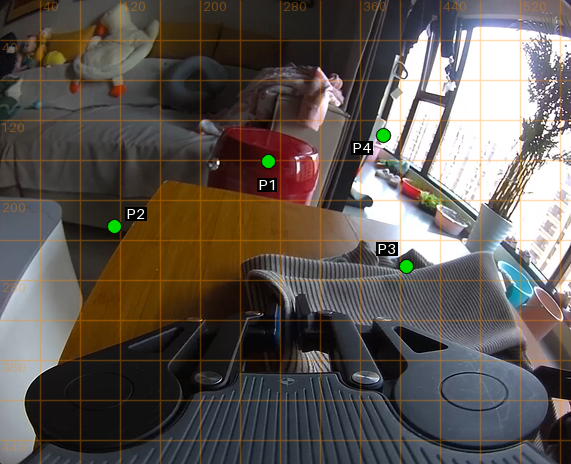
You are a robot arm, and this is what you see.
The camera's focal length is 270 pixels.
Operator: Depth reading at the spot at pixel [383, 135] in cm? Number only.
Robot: 374.1
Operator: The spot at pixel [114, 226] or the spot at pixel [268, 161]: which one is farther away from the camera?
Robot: spot at pixel [114, 226]
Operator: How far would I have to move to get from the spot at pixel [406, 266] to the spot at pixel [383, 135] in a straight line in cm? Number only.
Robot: 407.0
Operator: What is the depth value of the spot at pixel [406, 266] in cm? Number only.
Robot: 25.4
